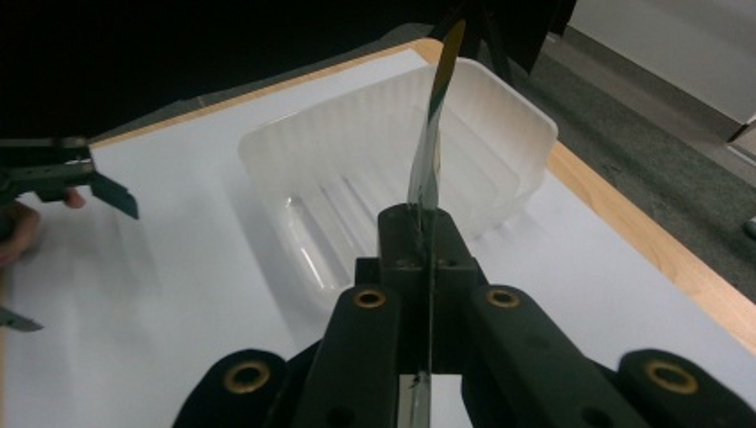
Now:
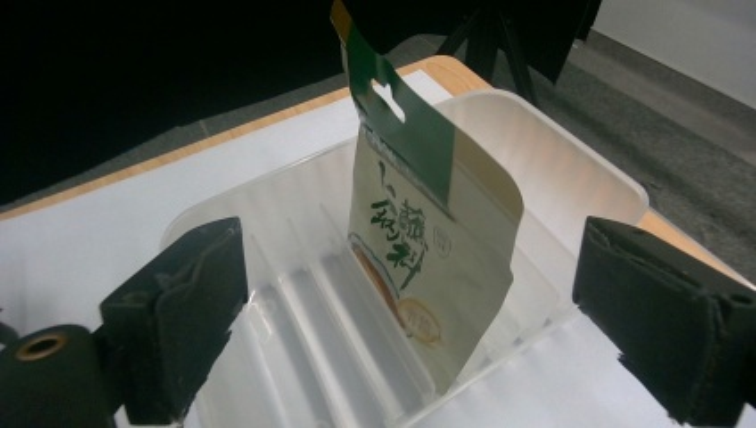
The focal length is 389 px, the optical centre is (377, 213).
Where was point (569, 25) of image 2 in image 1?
[543, 19]
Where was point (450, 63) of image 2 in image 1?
[436, 45]
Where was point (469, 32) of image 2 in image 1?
[455, 23]
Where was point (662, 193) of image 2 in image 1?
[620, 174]
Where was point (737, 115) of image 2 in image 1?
[689, 108]
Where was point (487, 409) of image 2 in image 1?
hidden
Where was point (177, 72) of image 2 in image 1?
[181, 48]
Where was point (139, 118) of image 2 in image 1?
[143, 91]
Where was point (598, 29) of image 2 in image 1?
[574, 26]
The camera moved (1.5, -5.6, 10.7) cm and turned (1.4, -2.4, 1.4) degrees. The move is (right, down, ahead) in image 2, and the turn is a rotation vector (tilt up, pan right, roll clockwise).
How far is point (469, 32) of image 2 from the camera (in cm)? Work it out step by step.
Same point in image 1: (455, 23)
Lens distortion: small
Without the rotation = (455, 23) rotated by (-1.4, 2.4, -1.4) degrees = (467, 31)
Disparity in x = 467 - 469 = -2 px, too small to triangulate
Estimated depth ~ 130.5 cm
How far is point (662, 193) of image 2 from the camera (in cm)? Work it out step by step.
Same point in image 1: (620, 174)
Lens distortion: small
Without the rotation = (620, 174) rotated by (-1.4, 2.4, -1.4) degrees = (642, 176)
Disparity in x = 642 - 662 = -20 px
Pixels from centre = 642 - 377 = 265 px
Depth = (focal length * move right - pixels from centre * move ahead) / disparity = (389 * 1.5 - 265 * 10.7) / (-20) = (583.5 - 2835.5) / (-20) = -2252 / (-20) = 112.6 cm
